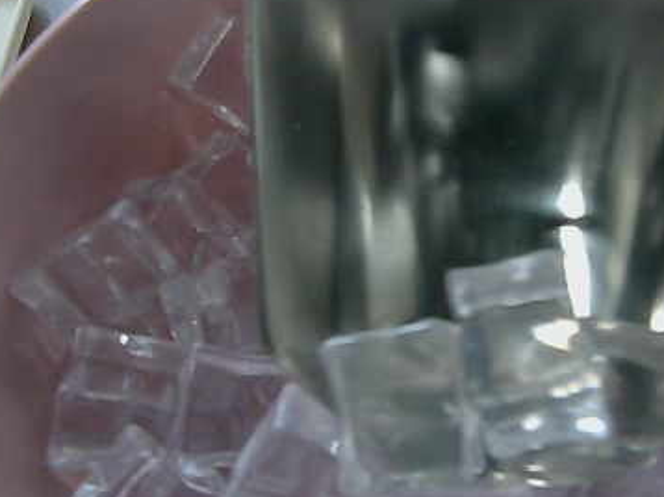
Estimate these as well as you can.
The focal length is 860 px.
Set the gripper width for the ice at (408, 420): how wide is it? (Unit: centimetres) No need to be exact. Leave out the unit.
2
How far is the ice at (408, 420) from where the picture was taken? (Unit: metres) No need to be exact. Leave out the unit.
0.14
